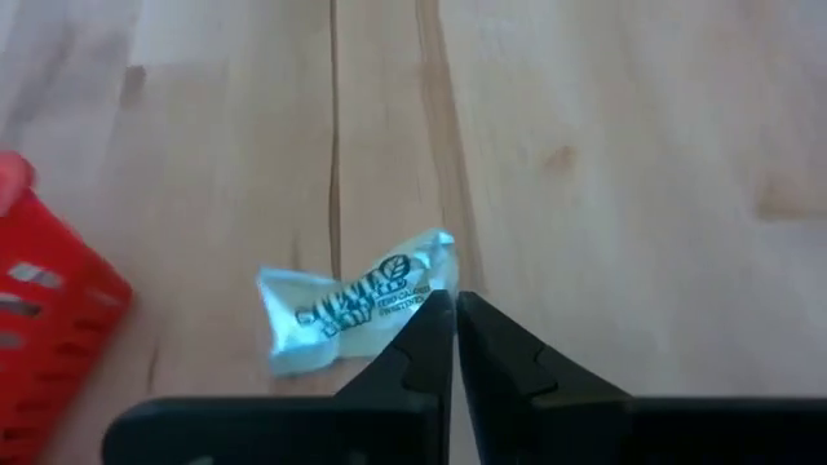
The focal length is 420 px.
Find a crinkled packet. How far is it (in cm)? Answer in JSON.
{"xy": [337, 320], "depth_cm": 11.4}
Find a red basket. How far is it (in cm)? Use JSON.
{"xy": [65, 292], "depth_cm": 9.9}
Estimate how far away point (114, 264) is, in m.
0.134
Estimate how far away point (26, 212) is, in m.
0.082
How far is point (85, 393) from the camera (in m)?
0.117
